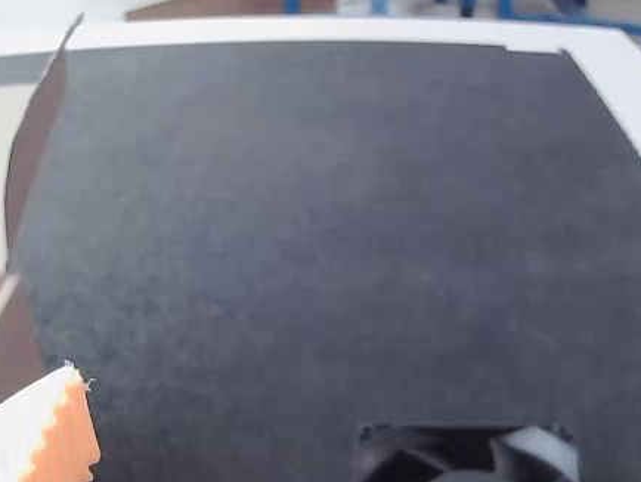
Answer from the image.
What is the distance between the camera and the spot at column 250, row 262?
20.1 in
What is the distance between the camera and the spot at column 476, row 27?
39.8 in
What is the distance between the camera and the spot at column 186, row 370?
16.5 in
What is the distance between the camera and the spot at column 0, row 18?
181.9 in
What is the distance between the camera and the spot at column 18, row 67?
36.0 in
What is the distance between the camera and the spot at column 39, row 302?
18.7 in
